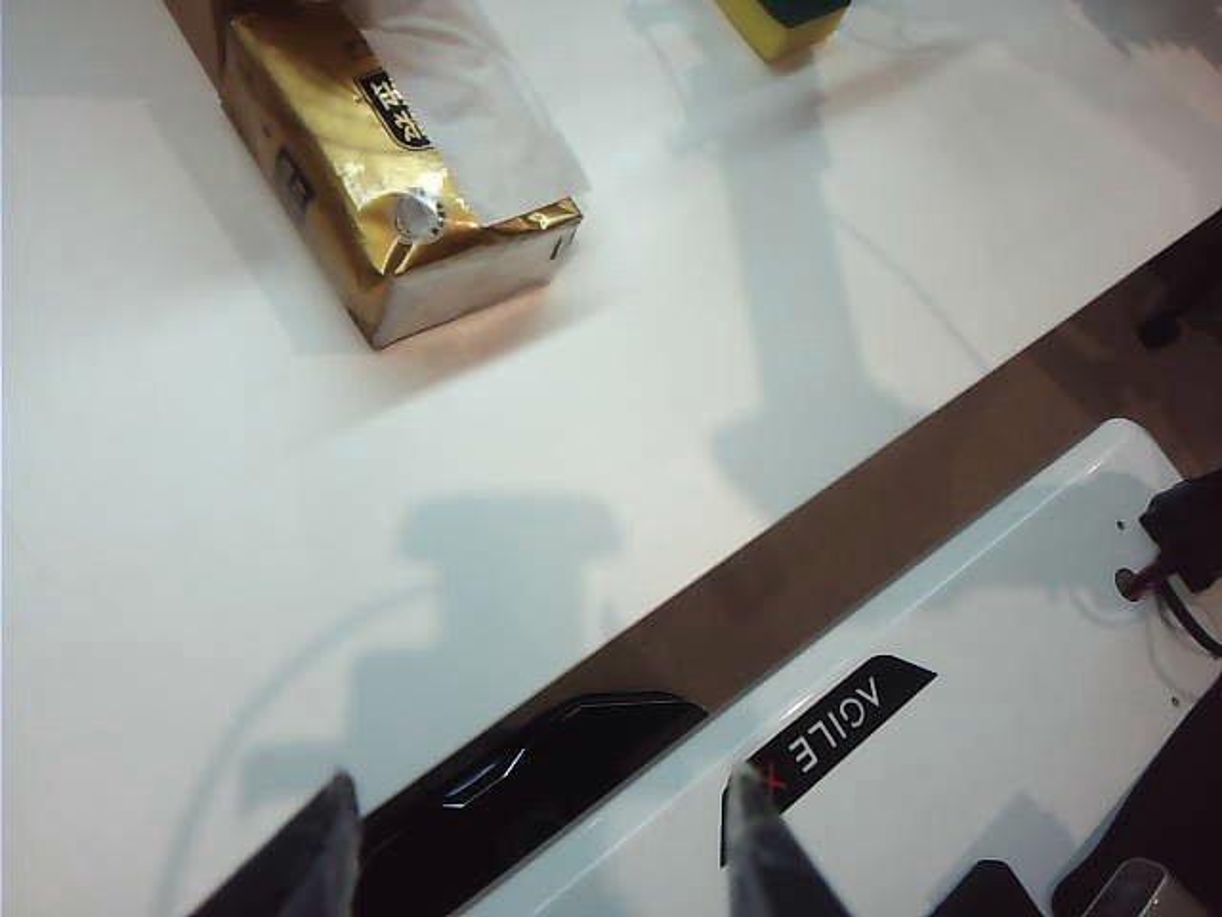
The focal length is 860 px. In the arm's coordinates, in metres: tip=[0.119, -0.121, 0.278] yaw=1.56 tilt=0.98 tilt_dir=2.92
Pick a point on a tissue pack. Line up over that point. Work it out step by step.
Tissue pack: pixel (390, 182)
Spot straight below the gripper: (375, 850)
Gap right in the picture ~ -0.035 m
Gap up in the picture ~ 0.244 m
Picture right, in the arm's axes = (cos(yaw), sin(yaw)) = (cos(1.56), sin(1.56)) = (0.011, 1.000)
Picture up, in the arm's axes = (-sin(yaw), cos(yaw)) = (-1.000, 0.011)
Move = gap right * picture right + gap up * picture up = -0.035 * (0.011, 1.000) + 0.244 * (-1.000, 0.011) = (-0.244, -0.032) m
New position = tip + move = (0.119, -0.121) + (-0.244, -0.032) = (-0.125, -0.153) m
Distance to move = sqrt((-0.244)**2 + (-0.032)**2) = 0.246 m
Lined up before the move (within 0.02 m)? 0.246 >= 0.02, so no
